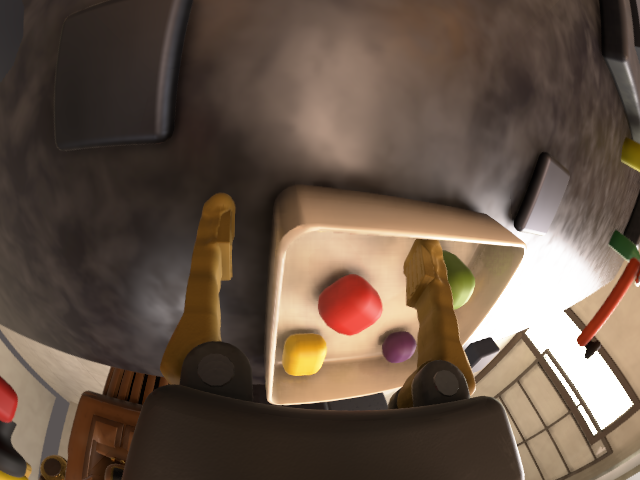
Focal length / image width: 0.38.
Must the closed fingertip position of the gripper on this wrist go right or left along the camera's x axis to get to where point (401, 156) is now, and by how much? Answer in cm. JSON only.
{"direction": "right", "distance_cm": 4.9}

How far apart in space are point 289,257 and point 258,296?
0.162 feet

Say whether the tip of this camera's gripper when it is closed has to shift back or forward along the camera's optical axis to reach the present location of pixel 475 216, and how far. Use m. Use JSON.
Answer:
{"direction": "forward", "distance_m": 0.026}

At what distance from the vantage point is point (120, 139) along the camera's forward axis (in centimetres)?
9.1

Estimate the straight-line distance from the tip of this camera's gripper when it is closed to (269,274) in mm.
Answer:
44

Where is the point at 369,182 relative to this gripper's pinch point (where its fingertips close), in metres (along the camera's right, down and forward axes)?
(0.028, -0.033, 0.016)

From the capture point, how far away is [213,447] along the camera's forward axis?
0.027 metres

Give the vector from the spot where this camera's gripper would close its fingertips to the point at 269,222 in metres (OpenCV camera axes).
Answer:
(-0.036, -0.008, 0.018)

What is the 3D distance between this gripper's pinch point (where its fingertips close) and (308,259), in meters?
0.036

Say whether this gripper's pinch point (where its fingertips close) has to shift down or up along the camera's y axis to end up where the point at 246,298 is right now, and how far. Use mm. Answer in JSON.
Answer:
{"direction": "down", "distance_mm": 50}

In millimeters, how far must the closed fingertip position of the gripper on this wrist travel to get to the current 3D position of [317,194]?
22

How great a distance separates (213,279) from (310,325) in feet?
0.463

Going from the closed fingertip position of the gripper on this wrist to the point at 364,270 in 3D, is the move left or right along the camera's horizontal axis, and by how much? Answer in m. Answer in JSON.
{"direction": "right", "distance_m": 0.030}

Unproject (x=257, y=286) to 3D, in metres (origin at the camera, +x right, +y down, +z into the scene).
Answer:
(-0.047, 0.035, 0.179)

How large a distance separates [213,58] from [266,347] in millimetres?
193

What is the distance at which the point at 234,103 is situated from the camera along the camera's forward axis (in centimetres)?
11.2

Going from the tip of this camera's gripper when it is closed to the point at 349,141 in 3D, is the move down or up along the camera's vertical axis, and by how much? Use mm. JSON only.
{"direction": "up", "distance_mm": 54}

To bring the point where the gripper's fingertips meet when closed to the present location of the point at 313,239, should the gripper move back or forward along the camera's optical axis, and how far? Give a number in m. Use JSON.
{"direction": "forward", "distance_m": 0.022}

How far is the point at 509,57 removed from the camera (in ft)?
0.367

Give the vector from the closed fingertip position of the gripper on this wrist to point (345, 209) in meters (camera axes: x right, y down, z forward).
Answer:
(0.009, -0.011, -0.019)
